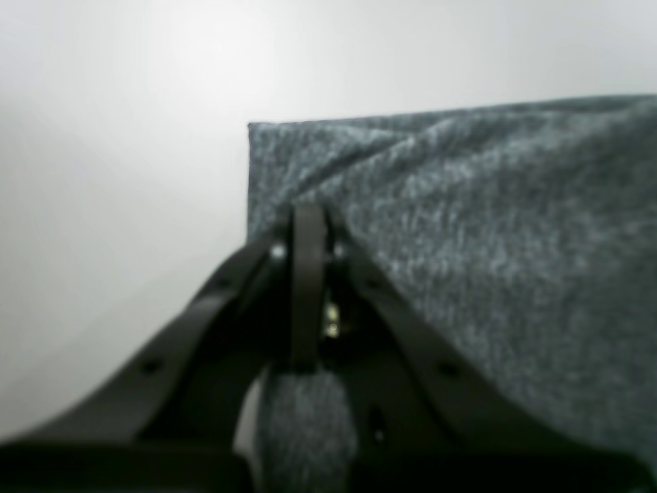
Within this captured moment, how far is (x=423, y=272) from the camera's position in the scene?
0.413ft

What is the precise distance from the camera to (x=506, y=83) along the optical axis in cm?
12.9

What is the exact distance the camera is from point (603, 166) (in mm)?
133

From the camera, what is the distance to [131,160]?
0.376 ft

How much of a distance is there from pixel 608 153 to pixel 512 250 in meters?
0.046

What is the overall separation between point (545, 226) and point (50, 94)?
6.58 inches

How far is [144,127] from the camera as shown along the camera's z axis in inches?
4.51

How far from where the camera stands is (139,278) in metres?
0.116

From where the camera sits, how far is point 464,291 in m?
0.127

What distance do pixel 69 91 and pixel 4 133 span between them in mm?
24

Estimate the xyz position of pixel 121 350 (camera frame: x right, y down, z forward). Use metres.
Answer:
(-0.068, 0.034, 0.116)

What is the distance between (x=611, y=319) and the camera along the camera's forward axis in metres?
0.134

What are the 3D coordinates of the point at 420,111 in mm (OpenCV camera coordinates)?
(30, -44, 126)

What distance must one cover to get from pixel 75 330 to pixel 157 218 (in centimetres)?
4.5

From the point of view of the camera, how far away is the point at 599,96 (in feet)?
0.437

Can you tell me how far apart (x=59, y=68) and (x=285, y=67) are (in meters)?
0.071

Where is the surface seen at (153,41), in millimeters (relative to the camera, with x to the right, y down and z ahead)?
(-55, -65, 114)

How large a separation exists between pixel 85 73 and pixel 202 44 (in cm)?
3.8
